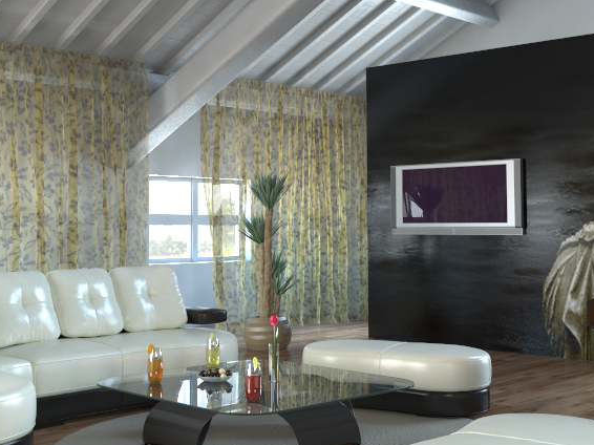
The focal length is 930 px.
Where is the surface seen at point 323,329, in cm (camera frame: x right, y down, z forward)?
(28, 110, 979)

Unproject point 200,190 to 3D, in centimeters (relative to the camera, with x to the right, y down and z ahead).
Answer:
(-107, -36, 1031)

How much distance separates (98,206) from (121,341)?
807 centimetres

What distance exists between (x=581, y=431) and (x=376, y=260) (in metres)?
5.72

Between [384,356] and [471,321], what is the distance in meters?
3.09

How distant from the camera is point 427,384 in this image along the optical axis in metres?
5.18

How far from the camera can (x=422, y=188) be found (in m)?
8.53

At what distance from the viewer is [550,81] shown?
7.73 m

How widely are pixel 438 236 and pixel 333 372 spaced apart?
380cm

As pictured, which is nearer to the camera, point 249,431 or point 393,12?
point 249,431

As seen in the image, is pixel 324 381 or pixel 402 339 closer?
pixel 324 381

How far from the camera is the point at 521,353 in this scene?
7930mm

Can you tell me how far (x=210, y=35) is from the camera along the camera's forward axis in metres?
8.52

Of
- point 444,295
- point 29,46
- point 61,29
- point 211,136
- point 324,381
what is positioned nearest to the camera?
point 324,381

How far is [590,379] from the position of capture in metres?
6.61

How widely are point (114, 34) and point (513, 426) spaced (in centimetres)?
575

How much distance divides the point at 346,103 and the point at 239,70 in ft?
31.3

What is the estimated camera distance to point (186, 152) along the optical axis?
994cm

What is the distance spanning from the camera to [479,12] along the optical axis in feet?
31.6

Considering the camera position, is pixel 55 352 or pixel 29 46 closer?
pixel 55 352

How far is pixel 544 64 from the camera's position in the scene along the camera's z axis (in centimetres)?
777

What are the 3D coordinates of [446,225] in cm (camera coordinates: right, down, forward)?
(133, 2, 836)

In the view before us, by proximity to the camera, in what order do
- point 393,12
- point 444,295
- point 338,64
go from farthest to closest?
point 338,64, point 393,12, point 444,295
